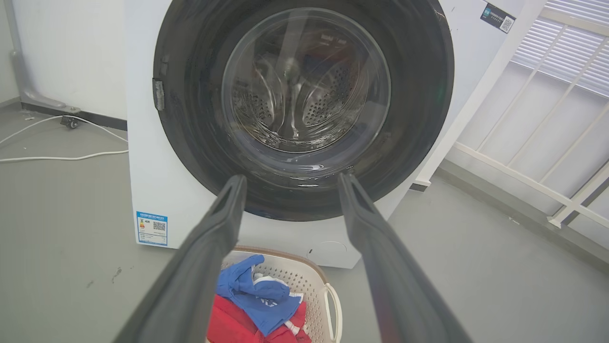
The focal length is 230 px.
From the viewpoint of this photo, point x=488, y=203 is 152.6 cm away.
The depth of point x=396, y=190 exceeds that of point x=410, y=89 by 16.0 cm.
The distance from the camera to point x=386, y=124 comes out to 44.1 cm.
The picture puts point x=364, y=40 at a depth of 37.2 cm.
